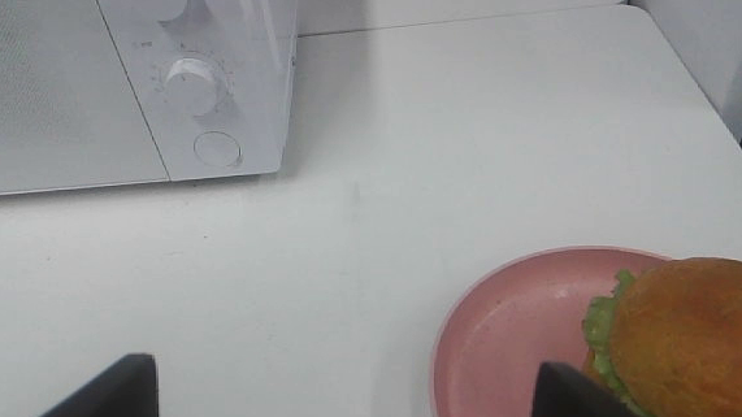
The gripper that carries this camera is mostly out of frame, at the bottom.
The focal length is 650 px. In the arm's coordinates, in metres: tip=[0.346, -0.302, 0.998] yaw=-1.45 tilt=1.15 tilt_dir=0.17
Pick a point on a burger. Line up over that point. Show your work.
Burger: pixel (694, 351)
Going straight down, the gripper lands: below the picture
Error right in the picture ≈ 0.127 m
Error up in the picture ≈ 0.085 m
Picture right, in the arm's axes = (cos(yaw), sin(yaw)) = (cos(-1.45), sin(-1.45)) = (0.121, -0.993)
Picture up, in the arm's axes = (-sin(yaw), cos(yaw)) = (0.993, 0.121)
Move = error right × picture right + error up × picture up = 0.127 × (0.121, -0.993) + 0.085 × (0.993, 0.121) = (0.100, -0.116) m
New position = tip + move = (0.346, -0.302) + (0.100, -0.116) = (0.446, -0.418) m
Length of the move = √(0.100² + (-0.116)²) = 0.153 m
Lined up to begin with (within 0.02 m)? 0.153 ≥ 0.02, so no
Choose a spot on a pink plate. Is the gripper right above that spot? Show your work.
Pink plate: pixel (506, 377)
Going straight down, the gripper lands: below the picture
Error right in the picture ≈ 0.076 m
Error up in the picture ≈ 0.154 m
Picture right, in the arm's axes = (cos(yaw), sin(yaw)) = (cos(-1.45), sin(-1.45)) = (0.121, -0.993)
Picture up, in the arm's axes = (-sin(yaw), cos(yaw)) = (0.993, 0.121)
Move = error right × picture right + error up × picture up = 0.076 × (0.121, -0.993) + 0.154 × (0.993, 0.121) = (0.162, -0.057) m
New position = tip + move = (0.346, -0.302) + (0.162, -0.057) = (0.508, -0.359) m
Length of the move = √(0.162² + (-0.057)²) = 0.172 m
Lined up (within 0.02 m)? 0.172 ≥ 0.02, so no
